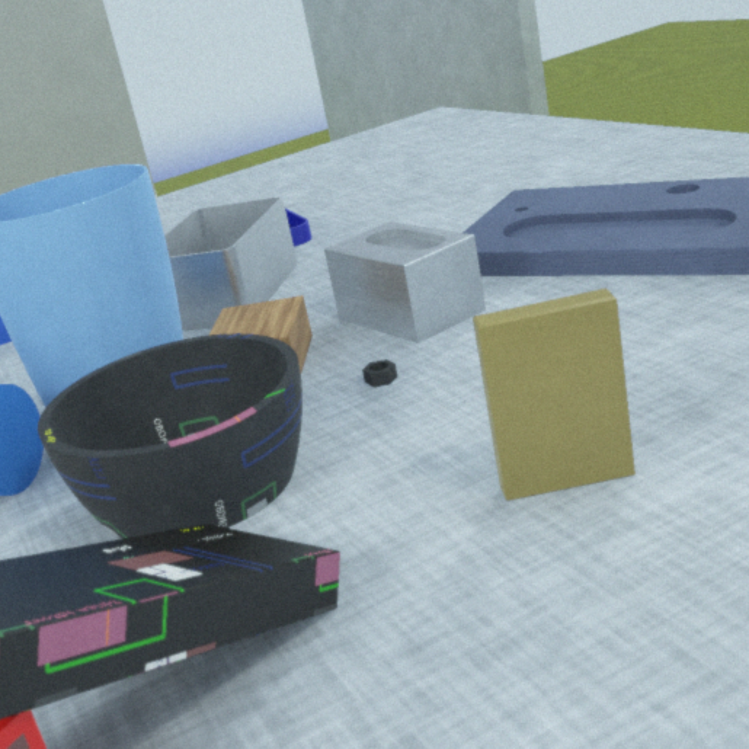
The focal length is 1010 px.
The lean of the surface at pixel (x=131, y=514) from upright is 18 degrees.
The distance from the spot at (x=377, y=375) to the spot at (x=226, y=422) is 4.5in.
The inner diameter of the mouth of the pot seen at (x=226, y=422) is 3.6in.
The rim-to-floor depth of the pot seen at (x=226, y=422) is 1.5in.
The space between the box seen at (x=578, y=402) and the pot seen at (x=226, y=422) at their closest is 2.7in.
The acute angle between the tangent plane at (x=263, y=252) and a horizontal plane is 90 degrees.
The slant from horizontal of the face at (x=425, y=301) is 90 degrees.
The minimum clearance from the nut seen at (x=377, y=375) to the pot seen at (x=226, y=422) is 1.9in.
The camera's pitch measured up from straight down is 66 degrees.
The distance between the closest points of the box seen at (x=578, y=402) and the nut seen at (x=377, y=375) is 4.1in.
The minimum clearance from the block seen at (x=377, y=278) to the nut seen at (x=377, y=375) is 1.2in.
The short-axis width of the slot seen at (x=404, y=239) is 0.9in.
